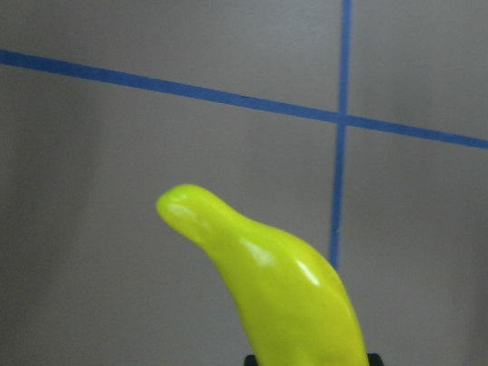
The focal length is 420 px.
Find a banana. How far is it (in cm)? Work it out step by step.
Location: (289, 295)
Opposite edges: (234, 300), (312, 248)
Size in pixels = sqrt((312 - 234)**2 + (300 - 248)**2) = 94 px
Physical size ~ 3.0 cm
Depth = focal length * physical size / size in pixels = 420 * 3.0 / 94 = 13.4 cm
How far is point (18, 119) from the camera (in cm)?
29.8
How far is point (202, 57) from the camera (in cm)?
34.6
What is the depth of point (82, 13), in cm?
31.5
